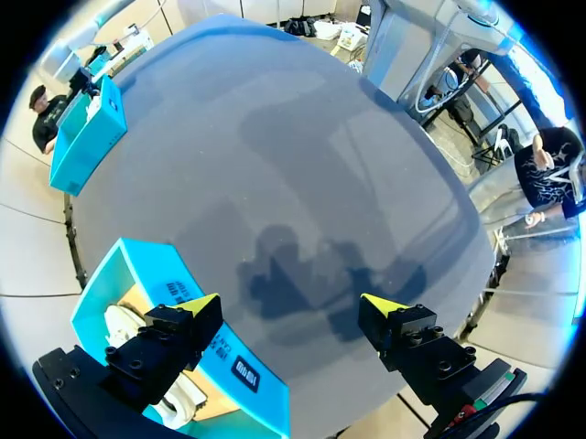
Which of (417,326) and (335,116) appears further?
(335,116)

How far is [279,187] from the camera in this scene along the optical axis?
13.67 inches

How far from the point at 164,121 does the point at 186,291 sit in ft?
1.387

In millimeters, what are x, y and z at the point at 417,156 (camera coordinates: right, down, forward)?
(299, -160, 371)

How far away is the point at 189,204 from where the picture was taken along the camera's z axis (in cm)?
33.7

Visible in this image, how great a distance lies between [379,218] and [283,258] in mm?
196

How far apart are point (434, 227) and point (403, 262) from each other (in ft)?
0.393

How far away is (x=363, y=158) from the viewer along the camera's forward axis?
0.363 m

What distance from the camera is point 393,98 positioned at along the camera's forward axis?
0.674m

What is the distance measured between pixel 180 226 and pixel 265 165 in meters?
0.202

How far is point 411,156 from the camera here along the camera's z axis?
0.370m

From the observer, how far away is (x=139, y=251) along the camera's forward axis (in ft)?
0.692

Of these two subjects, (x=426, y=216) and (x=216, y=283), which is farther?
(x=426, y=216)

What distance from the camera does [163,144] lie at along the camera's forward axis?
35.8cm

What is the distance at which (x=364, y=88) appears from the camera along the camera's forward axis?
401 millimetres

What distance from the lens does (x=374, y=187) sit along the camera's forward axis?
0.354m

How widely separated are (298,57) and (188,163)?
0.444 meters

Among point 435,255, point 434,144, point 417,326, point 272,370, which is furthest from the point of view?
point 434,144

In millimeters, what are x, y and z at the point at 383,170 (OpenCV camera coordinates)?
(191, -111, 360)

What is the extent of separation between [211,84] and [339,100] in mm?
344

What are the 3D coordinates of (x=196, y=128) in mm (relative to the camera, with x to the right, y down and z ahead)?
(-218, -219, 366)

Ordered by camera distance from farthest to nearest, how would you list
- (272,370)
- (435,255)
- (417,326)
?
(435,255) > (272,370) > (417,326)
